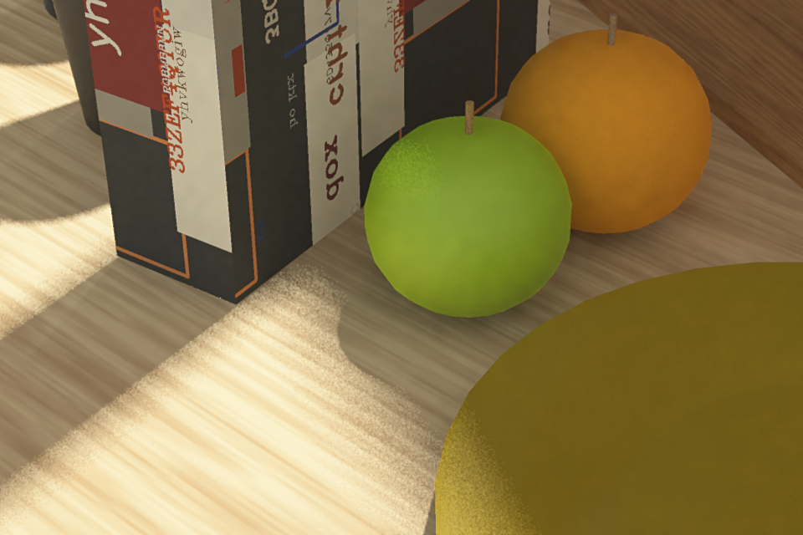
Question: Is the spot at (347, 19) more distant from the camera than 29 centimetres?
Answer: Yes

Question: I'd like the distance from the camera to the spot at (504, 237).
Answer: 46.6 centimetres

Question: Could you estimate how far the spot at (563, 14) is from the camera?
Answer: 67.9 centimetres

